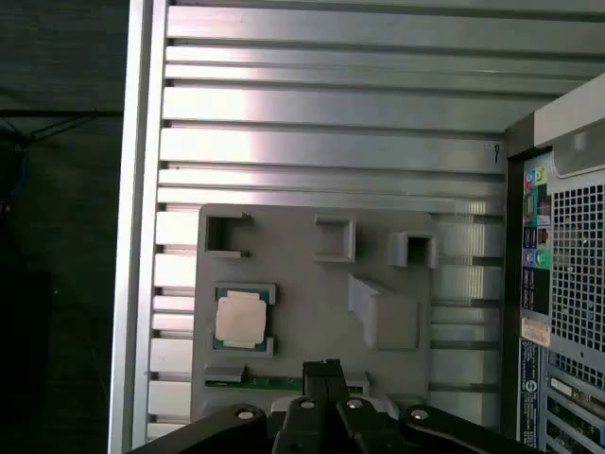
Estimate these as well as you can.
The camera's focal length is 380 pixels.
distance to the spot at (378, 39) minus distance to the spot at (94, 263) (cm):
-84.7
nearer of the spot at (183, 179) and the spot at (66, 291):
spot at (183, 179)
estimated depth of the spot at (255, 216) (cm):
34.9
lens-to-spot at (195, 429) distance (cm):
9.8
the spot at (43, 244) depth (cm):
121.1
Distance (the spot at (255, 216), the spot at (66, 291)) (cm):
113.2
